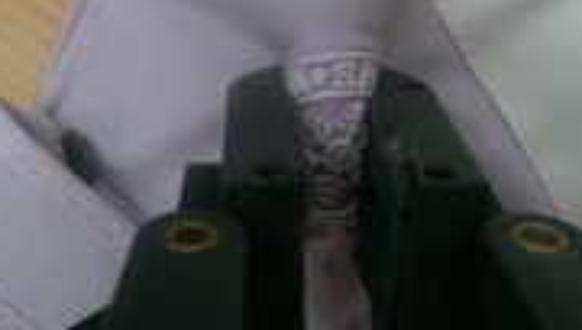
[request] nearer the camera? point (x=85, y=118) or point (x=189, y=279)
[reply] Point (x=189, y=279).
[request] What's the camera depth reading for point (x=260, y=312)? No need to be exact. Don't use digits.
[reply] Eight centimetres.
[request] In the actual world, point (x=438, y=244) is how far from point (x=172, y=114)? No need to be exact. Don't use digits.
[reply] Six centimetres.
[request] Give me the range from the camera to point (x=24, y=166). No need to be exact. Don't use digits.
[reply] Eleven centimetres.
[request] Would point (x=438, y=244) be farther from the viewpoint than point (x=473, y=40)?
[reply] No.
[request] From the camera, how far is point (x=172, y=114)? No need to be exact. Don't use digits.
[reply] Twelve centimetres.
